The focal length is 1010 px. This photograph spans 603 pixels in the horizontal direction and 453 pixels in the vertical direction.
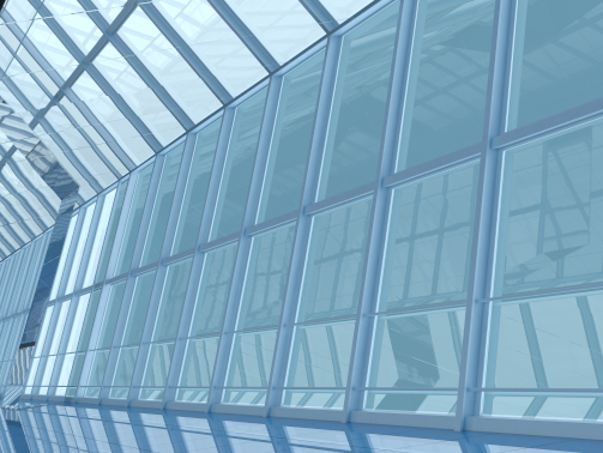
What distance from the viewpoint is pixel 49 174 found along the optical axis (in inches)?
743

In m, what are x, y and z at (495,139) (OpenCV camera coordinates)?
(1.67, -0.75, 8.80)

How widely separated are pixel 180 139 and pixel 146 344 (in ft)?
12.1

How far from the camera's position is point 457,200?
133 feet

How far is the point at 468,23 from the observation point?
146 feet

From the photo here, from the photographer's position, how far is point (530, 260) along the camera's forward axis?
42.5 metres

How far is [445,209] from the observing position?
131ft

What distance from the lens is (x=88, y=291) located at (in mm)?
21881

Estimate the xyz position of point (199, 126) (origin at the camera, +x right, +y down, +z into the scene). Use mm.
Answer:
(-1786, -1743, 17857)

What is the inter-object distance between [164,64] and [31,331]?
38.5ft

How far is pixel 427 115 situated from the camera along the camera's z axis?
41136 mm

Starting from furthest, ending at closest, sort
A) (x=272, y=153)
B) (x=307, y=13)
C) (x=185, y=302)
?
(x=272, y=153), (x=185, y=302), (x=307, y=13)

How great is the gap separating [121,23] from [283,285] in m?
24.0

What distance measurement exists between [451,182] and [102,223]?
21.1m

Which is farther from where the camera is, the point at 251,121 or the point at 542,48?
the point at 542,48

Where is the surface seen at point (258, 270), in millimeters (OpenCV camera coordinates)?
(-1360, 1275, 33104)

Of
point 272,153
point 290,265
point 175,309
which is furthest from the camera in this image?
point 272,153

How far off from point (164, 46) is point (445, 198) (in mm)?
29847

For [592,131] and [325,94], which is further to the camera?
[592,131]

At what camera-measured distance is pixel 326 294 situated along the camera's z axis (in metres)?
34.4

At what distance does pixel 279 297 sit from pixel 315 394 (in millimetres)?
3066

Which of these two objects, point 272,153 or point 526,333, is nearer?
point 272,153

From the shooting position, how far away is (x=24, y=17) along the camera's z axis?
28.1 ft
